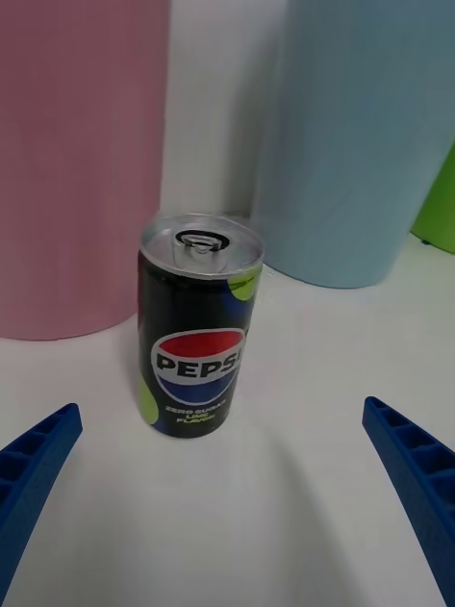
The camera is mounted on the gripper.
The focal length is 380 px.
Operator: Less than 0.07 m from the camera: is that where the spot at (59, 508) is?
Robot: no
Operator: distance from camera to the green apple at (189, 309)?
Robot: I'd need a view that shows the green apple, and this one doesn't.
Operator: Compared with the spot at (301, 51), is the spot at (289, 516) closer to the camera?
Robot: yes
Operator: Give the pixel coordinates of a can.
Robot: (197, 327)
